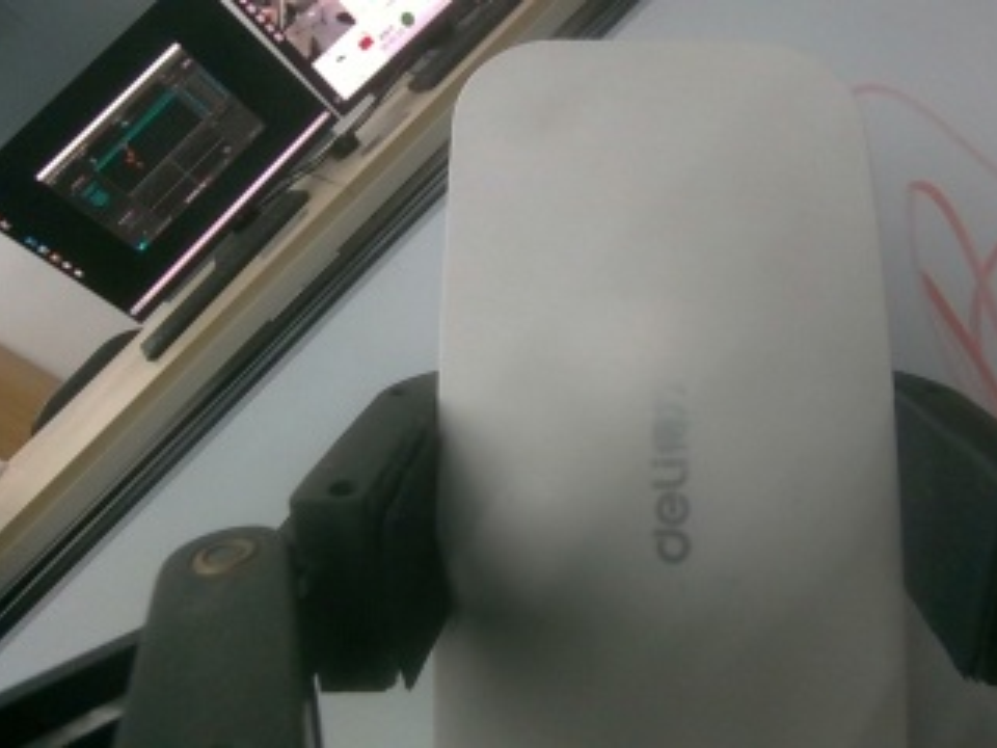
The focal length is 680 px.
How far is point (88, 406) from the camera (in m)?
1.333
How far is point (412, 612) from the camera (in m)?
0.077
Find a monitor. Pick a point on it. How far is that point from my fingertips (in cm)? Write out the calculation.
Where the fingertips would meet: at (653, 419), depth ≈ 11.4 cm
Monitor: at (116, 188), depth ≈ 134.2 cm
Forward = object depth − fingertip depth = 134.2 − 11.4 = 122.8 cm
Right of the fingertips ≈ -96.8 cm
Down from the fingertips ≈ -38.0 cm
Total distance = √(forward² + right² + down²) = √(122.8² + (-96.8)² + (-38.0)²) = 160.9 cm
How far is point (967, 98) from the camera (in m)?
0.123
